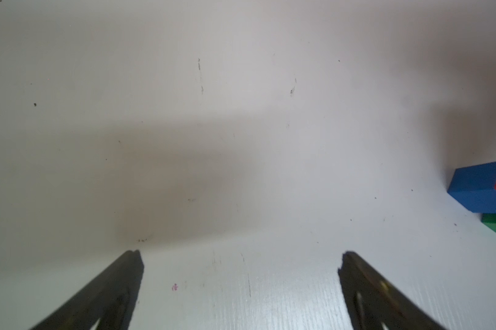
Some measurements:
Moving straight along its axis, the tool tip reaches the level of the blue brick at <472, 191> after 9.6 centimeters.
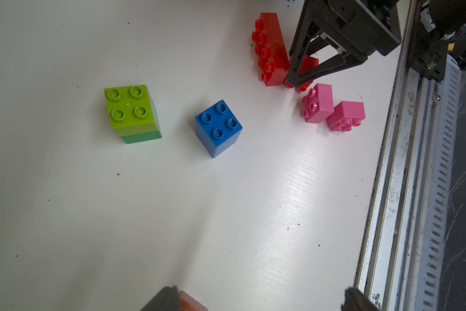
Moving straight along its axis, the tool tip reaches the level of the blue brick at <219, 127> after 12.6 centimeters.
